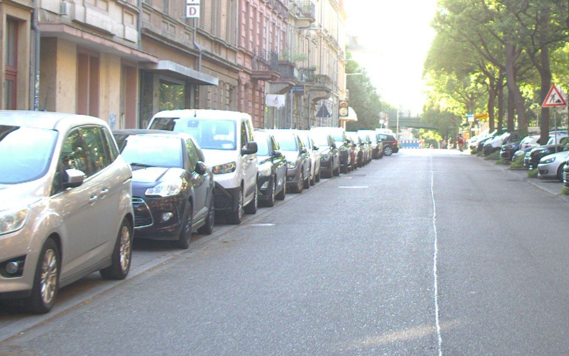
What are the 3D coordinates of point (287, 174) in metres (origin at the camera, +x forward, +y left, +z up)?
(28.29, -0.07, 0.07)

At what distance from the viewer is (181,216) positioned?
58.2 feet

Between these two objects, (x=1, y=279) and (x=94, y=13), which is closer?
(x=1, y=279)

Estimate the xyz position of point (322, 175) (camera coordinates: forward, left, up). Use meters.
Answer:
(36.84, -0.96, 0.05)

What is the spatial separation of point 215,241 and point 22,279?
8.69 m

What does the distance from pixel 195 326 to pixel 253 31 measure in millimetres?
53366

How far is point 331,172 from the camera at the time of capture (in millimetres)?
40912

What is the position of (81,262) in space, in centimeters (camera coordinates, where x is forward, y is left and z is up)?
(1244, 174, -72)

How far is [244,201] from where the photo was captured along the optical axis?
2253 centimetres

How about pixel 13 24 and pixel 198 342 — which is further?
pixel 13 24

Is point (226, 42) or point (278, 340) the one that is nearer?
point (278, 340)

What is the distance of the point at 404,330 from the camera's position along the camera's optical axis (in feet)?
36.7

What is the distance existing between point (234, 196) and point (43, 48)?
9.66 meters

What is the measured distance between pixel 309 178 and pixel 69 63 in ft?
20.1

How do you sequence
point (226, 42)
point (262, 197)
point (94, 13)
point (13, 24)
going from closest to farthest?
point (262, 197) → point (13, 24) → point (94, 13) → point (226, 42)

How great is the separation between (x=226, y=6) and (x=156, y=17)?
1399 centimetres

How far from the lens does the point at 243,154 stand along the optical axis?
75.1 ft

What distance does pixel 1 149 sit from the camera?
1382 centimetres

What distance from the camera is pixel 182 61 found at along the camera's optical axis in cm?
4154

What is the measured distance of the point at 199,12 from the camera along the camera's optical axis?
48.6 metres

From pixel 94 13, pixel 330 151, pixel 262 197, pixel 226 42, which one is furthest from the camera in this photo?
pixel 226 42

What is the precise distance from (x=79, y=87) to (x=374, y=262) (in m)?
18.3

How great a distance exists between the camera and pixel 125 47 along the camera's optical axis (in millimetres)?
35450
